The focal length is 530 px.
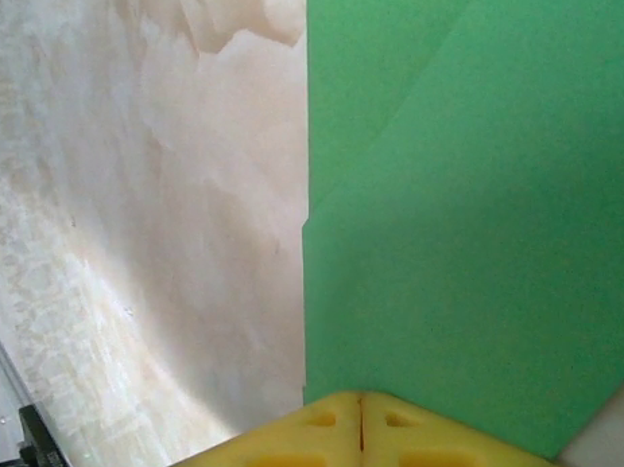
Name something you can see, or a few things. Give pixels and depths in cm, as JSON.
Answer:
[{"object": "sheet", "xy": [533, 162], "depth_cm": 6.1}]

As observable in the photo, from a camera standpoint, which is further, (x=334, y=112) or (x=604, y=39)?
(x=334, y=112)

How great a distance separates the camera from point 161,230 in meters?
0.15

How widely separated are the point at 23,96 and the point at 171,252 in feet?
0.48

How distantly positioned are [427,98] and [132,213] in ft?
0.40

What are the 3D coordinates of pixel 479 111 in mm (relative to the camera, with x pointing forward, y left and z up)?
(65, -21, 15)

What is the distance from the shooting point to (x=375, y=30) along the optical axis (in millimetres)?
73

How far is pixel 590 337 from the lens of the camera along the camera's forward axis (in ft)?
0.20

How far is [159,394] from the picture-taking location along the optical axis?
188 millimetres

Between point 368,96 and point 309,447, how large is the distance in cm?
5.0

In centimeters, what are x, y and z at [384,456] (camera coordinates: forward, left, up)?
(6.9, -0.9, -2.9)

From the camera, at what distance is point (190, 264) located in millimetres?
144

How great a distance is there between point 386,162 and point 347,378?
0.135ft

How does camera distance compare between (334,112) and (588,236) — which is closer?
(588,236)

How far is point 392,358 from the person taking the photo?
3.40 inches

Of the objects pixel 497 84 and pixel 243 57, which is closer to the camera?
pixel 497 84

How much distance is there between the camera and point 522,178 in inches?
2.47

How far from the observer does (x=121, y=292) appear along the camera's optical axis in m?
0.20
